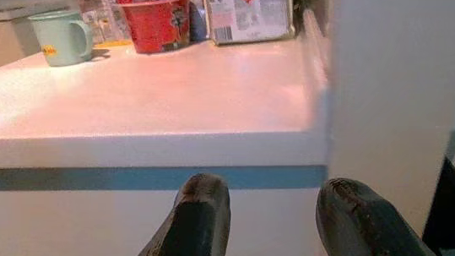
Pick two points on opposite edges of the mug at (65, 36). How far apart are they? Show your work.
Real size ~ 8.3 cm
Edges: (40, 43), (91, 30)
Size in pixels = sqrt((91 - 40)**2 + (43 - 30)**2) = 53 px
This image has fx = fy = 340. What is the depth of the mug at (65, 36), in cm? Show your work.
Distance from the camera = focal length * real size / size in pixels = 340 * 8.3 / 53 = 53.2 cm
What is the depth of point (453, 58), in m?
0.216
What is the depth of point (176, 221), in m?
0.072
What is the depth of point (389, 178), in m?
0.272
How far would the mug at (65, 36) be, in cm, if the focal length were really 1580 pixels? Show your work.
Distance from the camera = focal length * real size / size in pixels = 1580 * 8.3 / 53 = 247.4 cm
